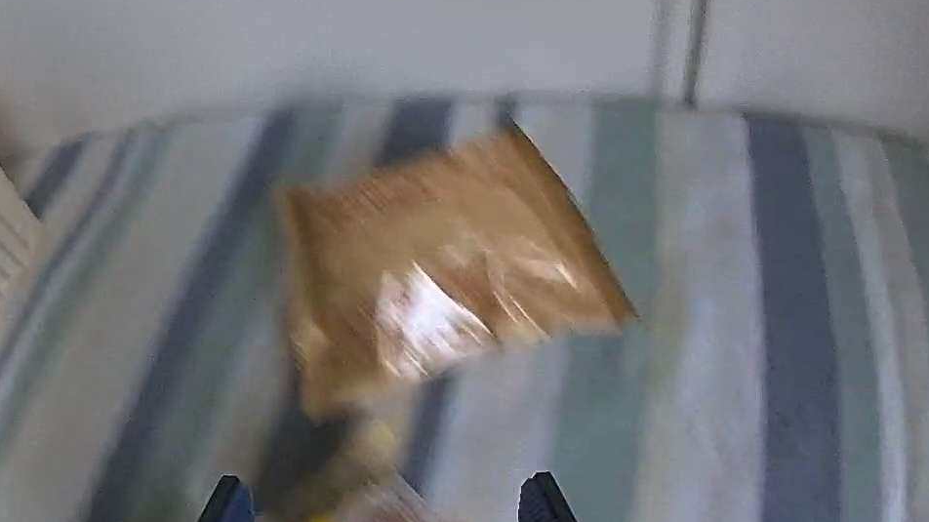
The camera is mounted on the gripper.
Operator: If the two vertical halves of the frame changed places, would the part of the striped bed cover seen at (828, 374) be found to the right of the centre line?
Robot: No.
Operator: Is the pixel column number of the striped bed cover seen at (828, 374) lower than that of the image's centre column?
Robot: No.
